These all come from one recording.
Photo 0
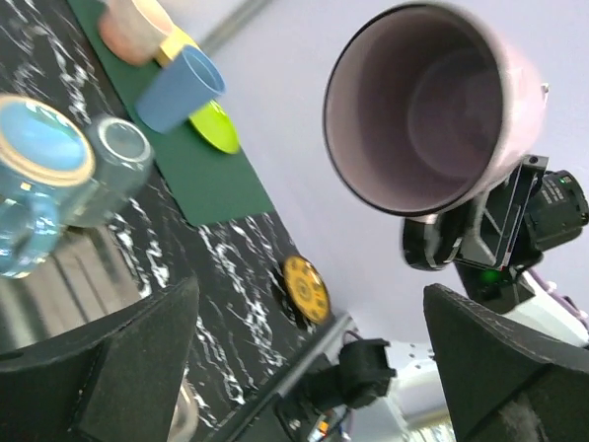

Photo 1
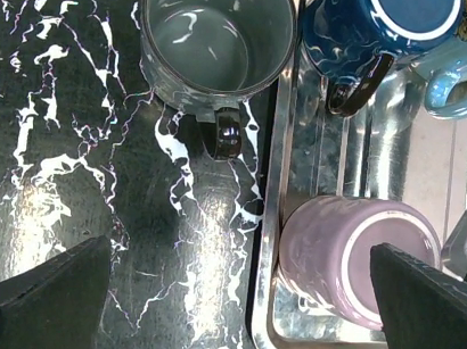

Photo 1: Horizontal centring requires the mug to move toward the left.
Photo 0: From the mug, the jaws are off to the right as seen in the photo.
